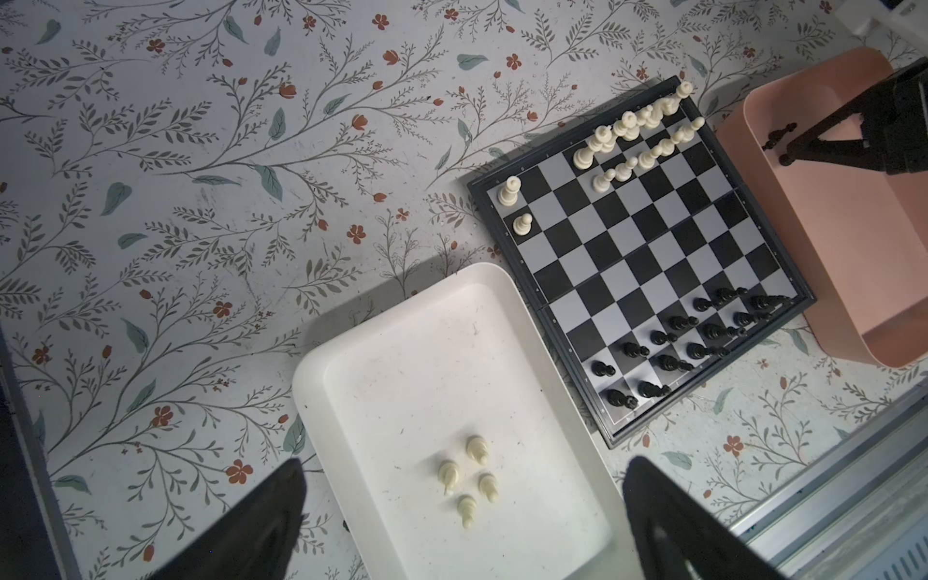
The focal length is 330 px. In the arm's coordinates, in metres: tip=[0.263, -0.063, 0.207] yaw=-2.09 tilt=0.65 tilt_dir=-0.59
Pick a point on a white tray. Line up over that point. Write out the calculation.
White tray: at (442, 371)
Going straight down, the gripper lands at: (448, 397)
Error right in the image ≈ -0.005 m
Error up in the image ≈ 0.021 m
Image right, in the arm's axes = (cos(yaw), sin(yaw)) = (cos(-2.09), sin(-2.09)) = (-0.496, -0.868)
Image up, in the arm's axes = (-sin(yaw), cos(yaw)) = (0.868, -0.496)
Move = error right · image right + error up · image up = -0.005 · (-0.496, -0.868) + 0.021 · (0.868, -0.496) = (0.021, -0.006) m
New position = tip + move = (0.263, -0.063) + (0.021, -0.006) = (0.284, -0.069) m
Distance to move = √(0.021² + (-0.006)²) = 0.022 m
Lined up before moving (within 0.02 m)? 0.022 ≥ 0.02, so no
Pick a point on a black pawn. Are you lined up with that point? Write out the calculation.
Black pawn: at (604, 369)
Going straight down, the gripper lands at: (448, 397)
Error right in the image ≈ 0.129 m
Error up in the image ≈ 0.022 m
Image right, in the arm's axes = (cos(yaw), sin(yaw)) = (cos(-2.09), sin(-2.09)) = (-0.496, -0.868)
Image up, in the arm's axes = (-sin(yaw), cos(yaw)) = (0.868, -0.496)
Move = error right · image right + error up · image up = 0.129 · (-0.496, -0.868) + 0.022 · (0.868, -0.496) = (-0.045, -0.123) m
New position = tip + move = (0.263, -0.063) + (-0.045, -0.123) = (0.218, -0.186) m
Distance to move = √((-0.045)² + (-0.123)²) = 0.131 m
Lined up (within 0.02 m)? 0.131 ≥ 0.02, so no
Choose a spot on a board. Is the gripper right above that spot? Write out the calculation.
Board: at (616, 256)
Going straight down, the gripper lands at: (448, 397)
Error right in the image ≈ 0.153 m
Error up in the image ≈ 0.115 m
Image right, in the arm's axes = (cos(yaw), sin(yaw)) = (cos(-2.09), sin(-2.09)) = (-0.496, -0.868)
Image up, in the arm's axes = (-sin(yaw), cos(yaw)) = (0.868, -0.496)
Move = error right · image right + error up · image up = 0.153 · (-0.496, -0.868) + 0.115 · (0.868, -0.496) = (0.024, -0.190) m
New position = tip + move = (0.263, -0.063) + (0.024, -0.190) = (0.287, -0.253) m
Distance to move = √(0.024² + (-0.190)²) = 0.192 m
Lined up (within 0.02 m)? 0.192 ≥ 0.02, so no
